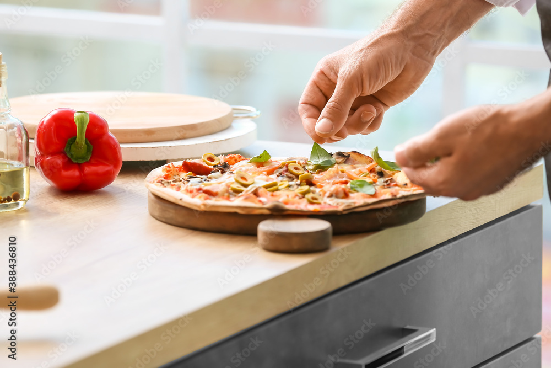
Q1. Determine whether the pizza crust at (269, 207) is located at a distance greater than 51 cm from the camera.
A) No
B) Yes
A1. B

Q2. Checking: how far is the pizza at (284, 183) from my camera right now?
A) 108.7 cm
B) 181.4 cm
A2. A

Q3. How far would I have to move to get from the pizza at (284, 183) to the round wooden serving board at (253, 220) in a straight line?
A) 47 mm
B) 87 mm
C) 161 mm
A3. B

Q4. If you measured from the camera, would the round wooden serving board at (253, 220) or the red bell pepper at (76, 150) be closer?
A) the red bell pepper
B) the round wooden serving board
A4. B

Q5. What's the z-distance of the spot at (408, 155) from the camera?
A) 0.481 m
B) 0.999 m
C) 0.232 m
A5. B

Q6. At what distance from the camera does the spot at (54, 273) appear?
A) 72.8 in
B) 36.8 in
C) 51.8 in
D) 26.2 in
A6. B

